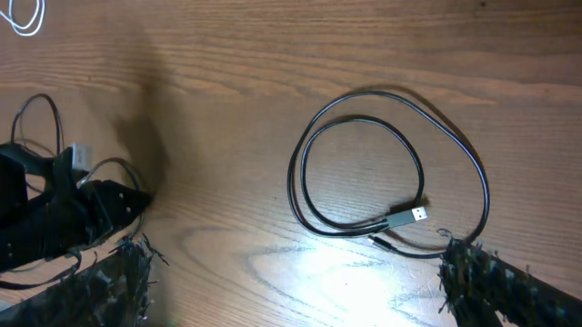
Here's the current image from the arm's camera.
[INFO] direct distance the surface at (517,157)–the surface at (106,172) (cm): 56.0
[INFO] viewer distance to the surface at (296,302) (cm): 37.0
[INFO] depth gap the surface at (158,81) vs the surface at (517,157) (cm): 16.0
